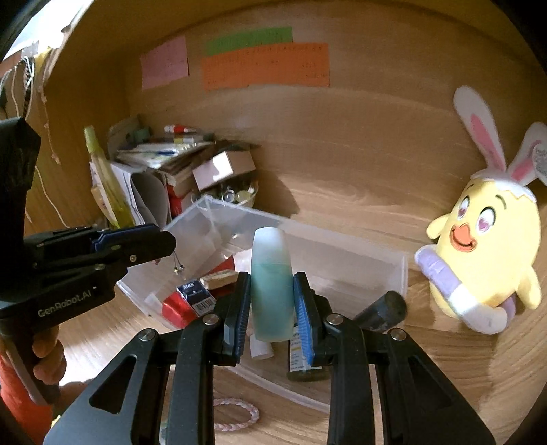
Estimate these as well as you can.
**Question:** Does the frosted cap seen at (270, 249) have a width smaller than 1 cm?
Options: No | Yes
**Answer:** No

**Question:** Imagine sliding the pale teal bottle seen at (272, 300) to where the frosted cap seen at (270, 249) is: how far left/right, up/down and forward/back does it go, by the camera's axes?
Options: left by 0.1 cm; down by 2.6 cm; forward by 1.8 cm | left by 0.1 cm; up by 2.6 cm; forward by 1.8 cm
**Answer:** left by 0.1 cm; up by 2.6 cm; forward by 1.8 cm

